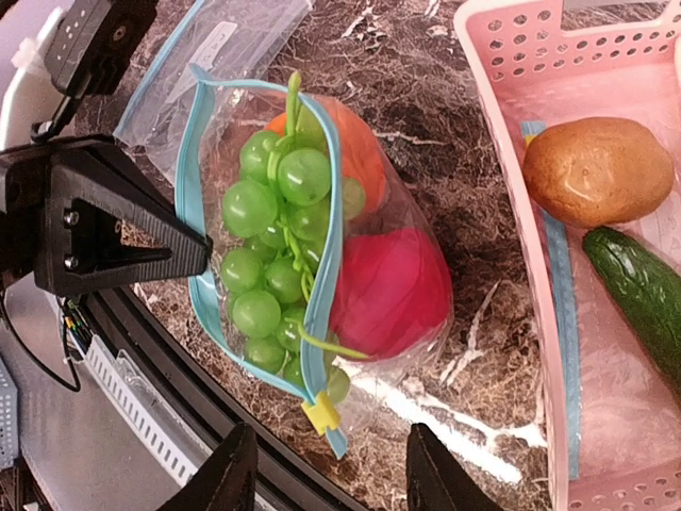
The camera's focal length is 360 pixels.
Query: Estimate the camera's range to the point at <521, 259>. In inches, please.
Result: 7.9in
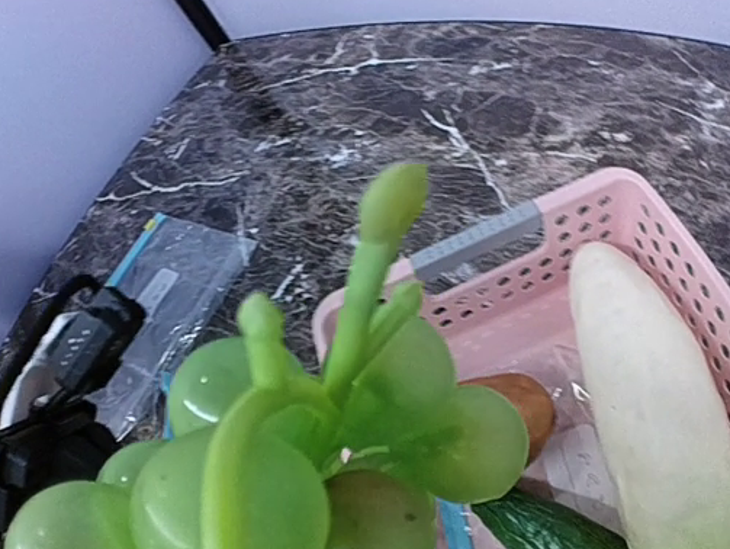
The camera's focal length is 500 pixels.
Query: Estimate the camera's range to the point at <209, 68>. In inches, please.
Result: 29.0in
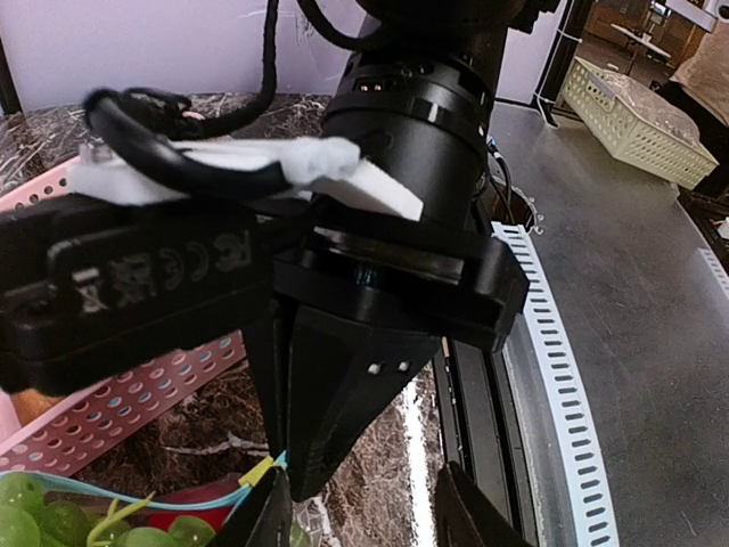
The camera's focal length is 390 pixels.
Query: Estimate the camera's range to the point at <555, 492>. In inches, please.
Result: 8.4in
